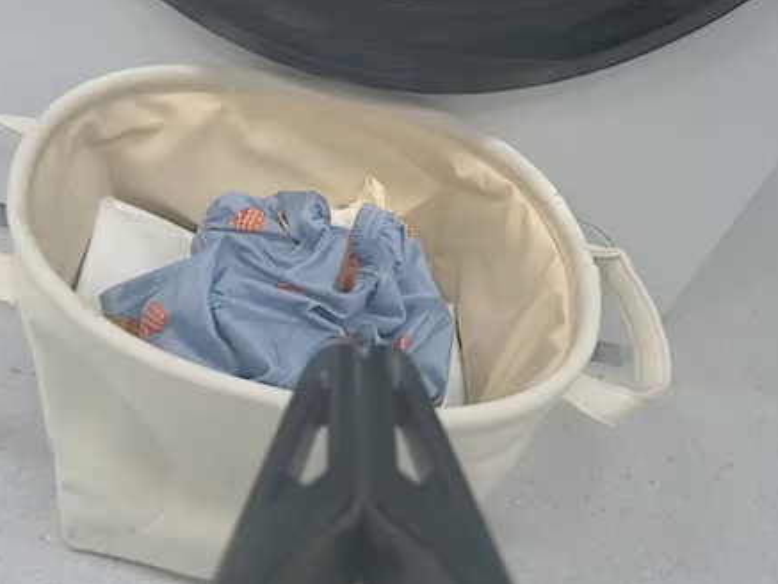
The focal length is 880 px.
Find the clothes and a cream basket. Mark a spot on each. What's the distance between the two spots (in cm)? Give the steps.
Clothes: at (275, 285), depth ≈ 44.3 cm
Cream basket: at (145, 440), depth ≈ 43.5 cm
Gap across the image ≈ 10.0 cm
Depth gap = 44.3 - 43.5 = 0.8 cm
Straight-line distance = √(gap across the image² + depth gap²) = √(10.0² + 0.8²) = 10.0 cm
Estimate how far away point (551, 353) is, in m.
0.453
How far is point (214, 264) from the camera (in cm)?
44.2
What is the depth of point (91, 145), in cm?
51.8
